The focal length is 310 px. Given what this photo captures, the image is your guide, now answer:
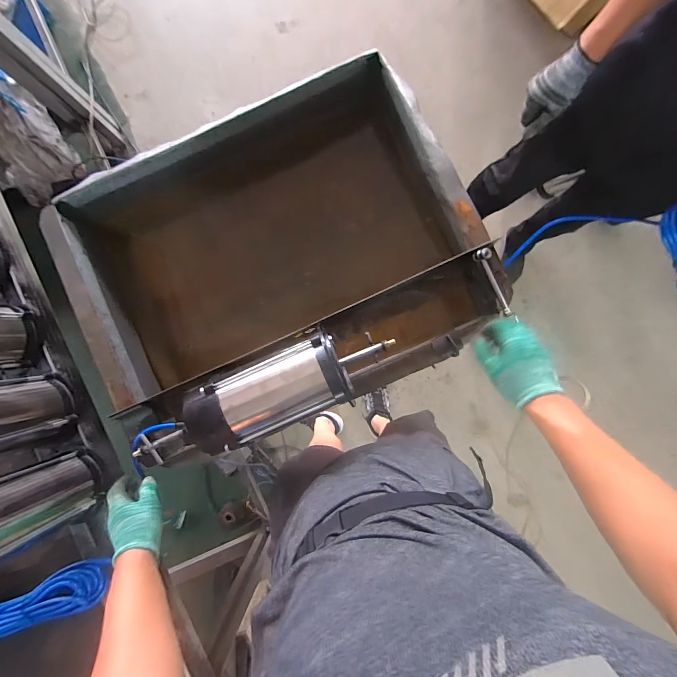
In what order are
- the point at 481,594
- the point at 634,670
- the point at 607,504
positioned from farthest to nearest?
the point at 607,504 → the point at 481,594 → the point at 634,670

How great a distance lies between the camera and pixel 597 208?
29.39 inches

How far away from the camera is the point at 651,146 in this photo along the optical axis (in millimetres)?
626

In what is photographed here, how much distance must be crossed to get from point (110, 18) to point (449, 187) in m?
1.761

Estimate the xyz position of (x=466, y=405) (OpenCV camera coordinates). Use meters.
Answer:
(0.540, 0.282, 1.291)

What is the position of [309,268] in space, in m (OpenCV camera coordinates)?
(-0.072, -0.174, 0.756)

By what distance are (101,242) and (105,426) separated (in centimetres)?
38.8

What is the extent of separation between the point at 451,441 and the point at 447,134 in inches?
53.14

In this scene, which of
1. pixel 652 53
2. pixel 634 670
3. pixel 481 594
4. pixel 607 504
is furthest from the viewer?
pixel 652 53

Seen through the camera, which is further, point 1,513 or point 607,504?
point 1,513

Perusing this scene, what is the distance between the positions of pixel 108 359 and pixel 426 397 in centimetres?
111.6

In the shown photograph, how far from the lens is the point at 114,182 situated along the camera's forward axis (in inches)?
23.87

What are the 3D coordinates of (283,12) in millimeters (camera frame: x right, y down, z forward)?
(-242, -1434, 1349)

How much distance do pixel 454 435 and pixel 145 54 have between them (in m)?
2.096

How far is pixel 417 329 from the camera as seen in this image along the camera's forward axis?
2.455 ft

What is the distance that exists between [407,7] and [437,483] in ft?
5.737

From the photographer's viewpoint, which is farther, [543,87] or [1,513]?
[543,87]

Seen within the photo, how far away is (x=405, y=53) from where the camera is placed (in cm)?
131.1

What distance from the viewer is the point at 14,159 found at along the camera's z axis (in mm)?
1162

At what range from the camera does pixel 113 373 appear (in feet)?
1.921

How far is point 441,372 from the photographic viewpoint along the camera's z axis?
1301mm

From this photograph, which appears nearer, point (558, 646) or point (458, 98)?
point (558, 646)

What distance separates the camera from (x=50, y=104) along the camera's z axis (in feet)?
3.582
